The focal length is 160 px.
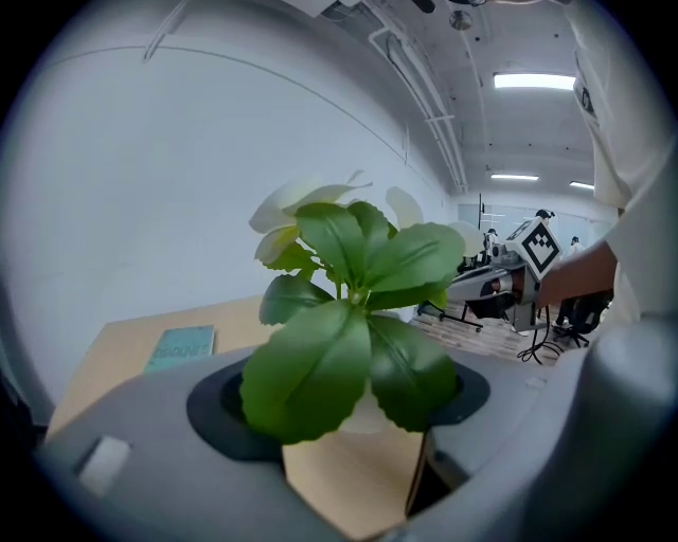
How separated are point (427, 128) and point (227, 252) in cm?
397.9

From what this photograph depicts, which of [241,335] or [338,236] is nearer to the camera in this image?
[338,236]

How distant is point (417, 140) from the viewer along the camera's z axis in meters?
2.084

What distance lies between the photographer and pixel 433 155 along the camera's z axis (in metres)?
2.760

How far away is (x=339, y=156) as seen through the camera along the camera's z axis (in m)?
1.051

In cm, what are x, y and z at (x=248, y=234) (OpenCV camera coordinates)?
(-46.0, -16.9, 72.9)

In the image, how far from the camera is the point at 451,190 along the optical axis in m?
4.142

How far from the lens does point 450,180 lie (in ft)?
12.659

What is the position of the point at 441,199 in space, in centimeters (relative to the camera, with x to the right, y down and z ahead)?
(250.1, -170.2, 340.2)

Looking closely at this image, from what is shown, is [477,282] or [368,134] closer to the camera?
[477,282]

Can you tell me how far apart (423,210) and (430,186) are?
733mm

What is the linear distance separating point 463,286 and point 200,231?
0.903m

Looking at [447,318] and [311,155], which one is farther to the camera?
[447,318]

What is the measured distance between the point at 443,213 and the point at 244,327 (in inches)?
186.08

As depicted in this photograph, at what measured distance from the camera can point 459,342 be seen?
149.2cm

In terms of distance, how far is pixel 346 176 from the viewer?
3.739 feet

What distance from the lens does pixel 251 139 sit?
24.67 inches
